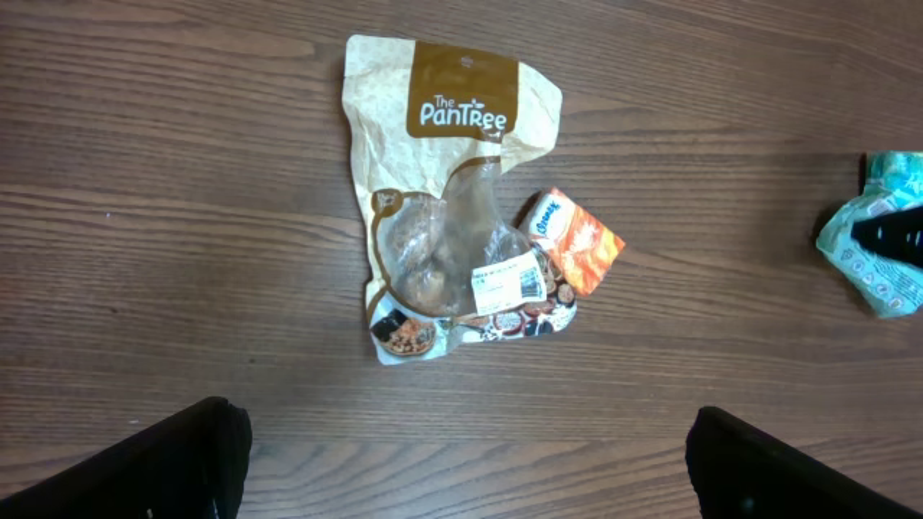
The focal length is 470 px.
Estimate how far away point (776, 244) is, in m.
0.434
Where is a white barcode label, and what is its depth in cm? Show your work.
Location: (508, 283)
Opposite edges: (474, 291), (542, 275)
Size in the image = √((542 - 474)² + (291 - 275)²) = 70 px
Physical size ≈ 4.7 cm
Distance from the camera = focal length · physical size / size in the image = 470 · 4.7 / 70 = 31.6 cm
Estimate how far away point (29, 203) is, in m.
0.287
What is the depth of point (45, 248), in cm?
28.9
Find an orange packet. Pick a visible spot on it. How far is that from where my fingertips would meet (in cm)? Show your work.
Where the fingertips would meet: at (458, 426), depth ≈ 9.5 cm
Orange packet: at (581, 245), depth ≈ 35.0 cm
Ahead = object depth - fingertip depth = 35.0 - 9.5 = 25.5 cm
Right of the fingertips ≈ 9.0 cm
Down from the fingertips ≈ -4.5 cm
Distance = √(ahead² + right² + down²) = √(25.5² + 9.0² + (-4.5)²) = 27.4 cm
